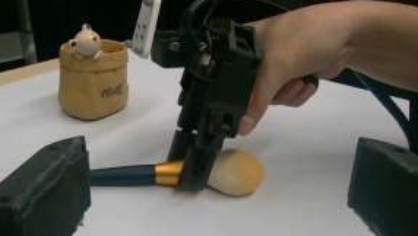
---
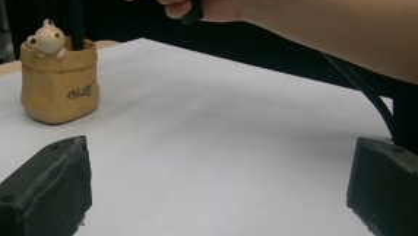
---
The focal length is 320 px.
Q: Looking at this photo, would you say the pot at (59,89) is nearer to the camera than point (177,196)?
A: No
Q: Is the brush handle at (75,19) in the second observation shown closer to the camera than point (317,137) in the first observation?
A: Yes
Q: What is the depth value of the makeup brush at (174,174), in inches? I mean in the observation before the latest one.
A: 10.8 inches
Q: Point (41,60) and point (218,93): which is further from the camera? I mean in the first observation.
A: Point (41,60)
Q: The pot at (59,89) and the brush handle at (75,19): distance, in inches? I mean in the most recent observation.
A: 3.0 inches
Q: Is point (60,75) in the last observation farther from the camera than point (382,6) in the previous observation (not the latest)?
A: Yes
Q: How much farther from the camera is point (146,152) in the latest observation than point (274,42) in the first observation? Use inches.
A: 2.4 inches
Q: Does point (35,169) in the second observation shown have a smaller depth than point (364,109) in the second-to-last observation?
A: Yes
